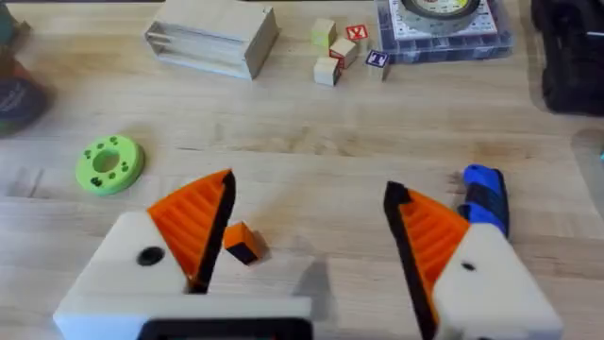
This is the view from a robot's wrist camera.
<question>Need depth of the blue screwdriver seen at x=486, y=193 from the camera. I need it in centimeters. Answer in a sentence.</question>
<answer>I'd say 39.1 centimeters.</answer>
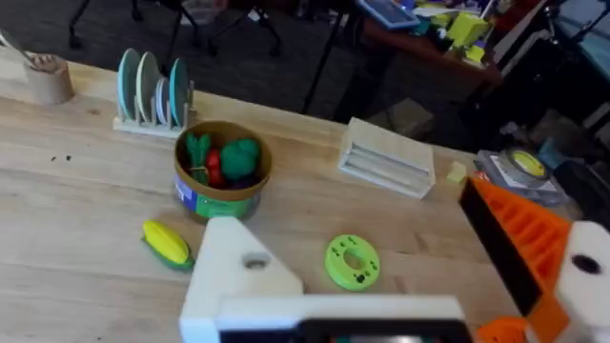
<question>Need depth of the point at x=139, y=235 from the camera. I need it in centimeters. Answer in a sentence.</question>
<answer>I'd say 48.1 centimeters.</answer>
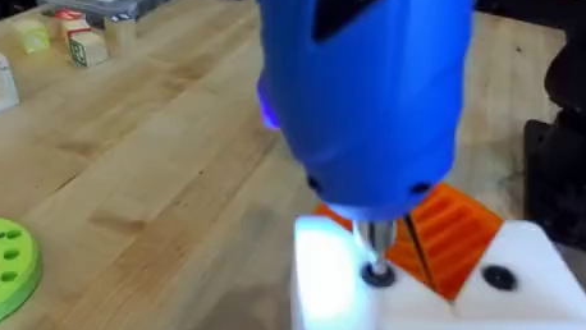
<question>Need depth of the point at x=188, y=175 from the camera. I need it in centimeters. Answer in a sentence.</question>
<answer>I'd say 42.5 centimeters.</answer>
